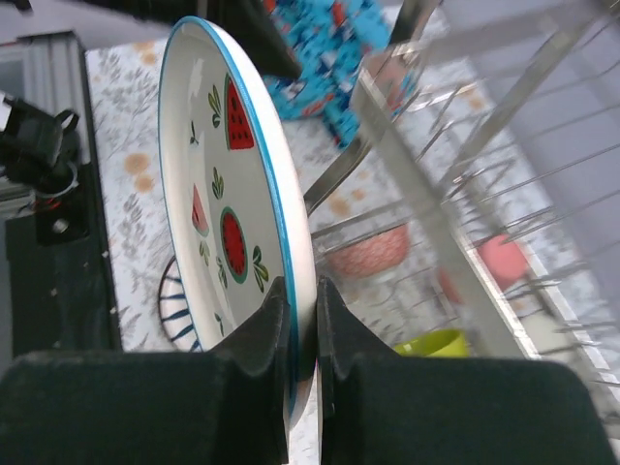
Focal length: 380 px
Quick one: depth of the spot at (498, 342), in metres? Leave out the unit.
0.189
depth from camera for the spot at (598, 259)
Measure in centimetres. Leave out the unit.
60.0
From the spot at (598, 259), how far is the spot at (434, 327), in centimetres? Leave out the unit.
30.1
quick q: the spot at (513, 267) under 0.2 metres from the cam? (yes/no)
no
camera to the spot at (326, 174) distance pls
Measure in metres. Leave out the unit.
0.399
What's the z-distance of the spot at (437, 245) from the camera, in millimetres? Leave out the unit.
211
